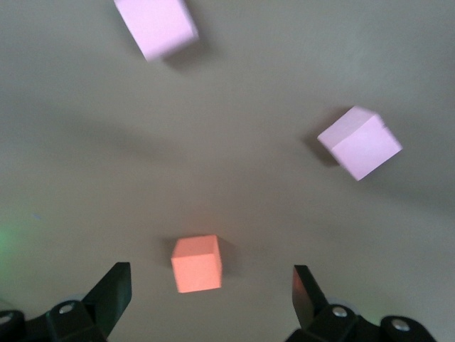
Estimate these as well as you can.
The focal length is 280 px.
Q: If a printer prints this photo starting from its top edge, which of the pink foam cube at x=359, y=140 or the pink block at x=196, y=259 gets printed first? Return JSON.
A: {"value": "the pink foam cube"}
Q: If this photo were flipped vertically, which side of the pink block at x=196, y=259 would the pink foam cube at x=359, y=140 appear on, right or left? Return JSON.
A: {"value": "right"}
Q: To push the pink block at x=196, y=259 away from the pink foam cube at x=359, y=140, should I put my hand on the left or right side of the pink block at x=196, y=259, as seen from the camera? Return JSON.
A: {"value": "right"}
